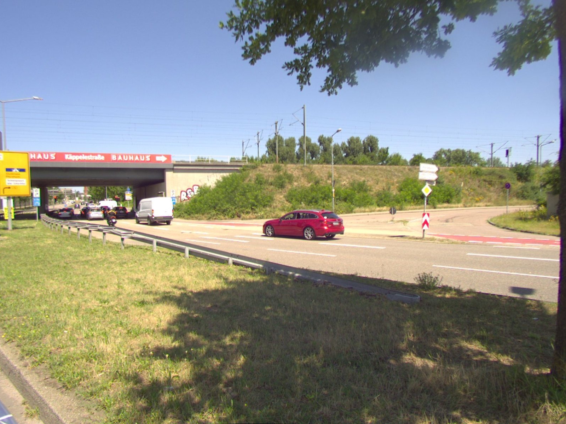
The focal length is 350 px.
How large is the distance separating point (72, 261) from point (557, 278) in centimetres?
1157

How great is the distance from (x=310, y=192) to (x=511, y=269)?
33.2 metres

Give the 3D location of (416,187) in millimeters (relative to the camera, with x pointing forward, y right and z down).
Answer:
(50316, 18320, -3324)

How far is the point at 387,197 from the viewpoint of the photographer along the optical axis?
46.2 m

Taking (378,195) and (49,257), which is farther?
(378,195)

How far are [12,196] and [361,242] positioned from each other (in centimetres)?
2331

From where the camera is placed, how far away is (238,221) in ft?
121

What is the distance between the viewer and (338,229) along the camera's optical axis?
16237 millimetres

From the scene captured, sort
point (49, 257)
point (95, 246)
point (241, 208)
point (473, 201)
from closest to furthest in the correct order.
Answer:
point (49, 257) → point (95, 246) → point (241, 208) → point (473, 201)

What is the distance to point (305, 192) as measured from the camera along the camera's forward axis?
4203cm

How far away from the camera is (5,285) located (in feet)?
18.3

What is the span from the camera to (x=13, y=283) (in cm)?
620

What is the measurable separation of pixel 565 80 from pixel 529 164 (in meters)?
71.1

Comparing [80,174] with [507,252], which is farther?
[80,174]

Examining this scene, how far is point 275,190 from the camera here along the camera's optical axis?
1661 inches

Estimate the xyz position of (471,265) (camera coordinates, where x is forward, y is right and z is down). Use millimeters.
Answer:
(9605, 4895, 1350)

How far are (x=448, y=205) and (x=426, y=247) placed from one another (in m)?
35.9

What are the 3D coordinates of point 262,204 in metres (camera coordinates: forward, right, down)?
(38.08, -2.27, -0.78)

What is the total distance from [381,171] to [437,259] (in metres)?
45.8

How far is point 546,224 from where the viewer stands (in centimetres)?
2293

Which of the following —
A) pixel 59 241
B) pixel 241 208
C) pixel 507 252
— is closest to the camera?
pixel 507 252

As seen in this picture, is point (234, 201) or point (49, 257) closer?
point (49, 257)

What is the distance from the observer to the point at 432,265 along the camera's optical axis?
9532 mm
